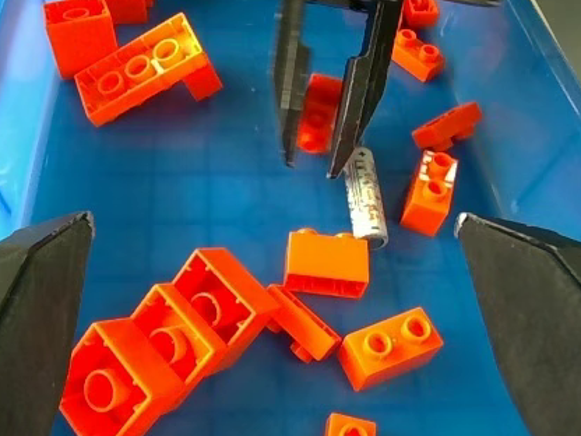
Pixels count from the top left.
The single battery at column 365, row 193 has a depth from the camera of 22.5 centimeters.
Comparing the point at column 335, row 218 with the point at column 126, row 418, the nearer to the camera is the point at column 126, row 418.
Depth-wise, of the point at column 563, row 105 and the point at column 31, row 415, the nearer is the point at column 31, row 415.
Measured point to point, the point at column 126, row 418 and the single battery at column 365, row 193 are 12.3 centimeters apart.
